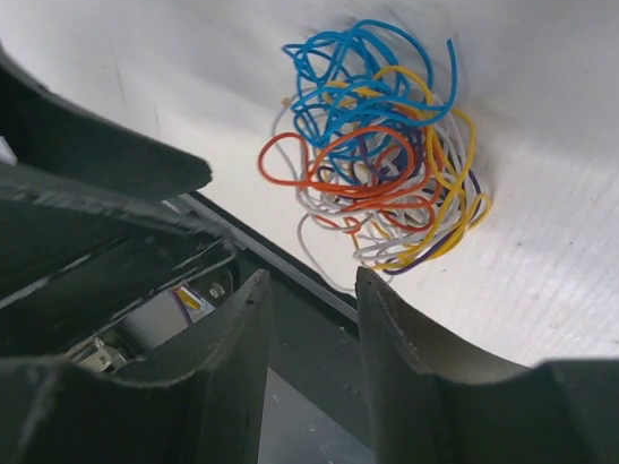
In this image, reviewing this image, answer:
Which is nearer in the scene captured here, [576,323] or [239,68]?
[576,323]

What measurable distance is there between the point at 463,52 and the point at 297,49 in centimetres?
8.0

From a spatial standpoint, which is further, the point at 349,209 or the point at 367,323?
the point at 349,209

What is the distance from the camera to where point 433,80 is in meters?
0.177

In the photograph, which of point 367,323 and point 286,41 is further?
point 286,41

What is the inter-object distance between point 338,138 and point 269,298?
0.079 metres

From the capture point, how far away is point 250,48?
229 mm

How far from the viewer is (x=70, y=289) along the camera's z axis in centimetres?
14.0

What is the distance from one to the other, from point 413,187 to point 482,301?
8.6 cm

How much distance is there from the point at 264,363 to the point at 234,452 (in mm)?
41

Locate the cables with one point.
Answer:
(379,163)

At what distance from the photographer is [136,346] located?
717 millimetres

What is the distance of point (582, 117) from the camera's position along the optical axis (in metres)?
0.151

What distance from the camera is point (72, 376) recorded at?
0.037 metres

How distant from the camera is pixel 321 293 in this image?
0.310m

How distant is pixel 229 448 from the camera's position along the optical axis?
3.17 inches

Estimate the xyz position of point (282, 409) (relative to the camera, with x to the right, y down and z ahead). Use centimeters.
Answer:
(-2.7, 17.7, 44.7)

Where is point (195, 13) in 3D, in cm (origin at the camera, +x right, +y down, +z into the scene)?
(-6.2, -12.0, 23.9)
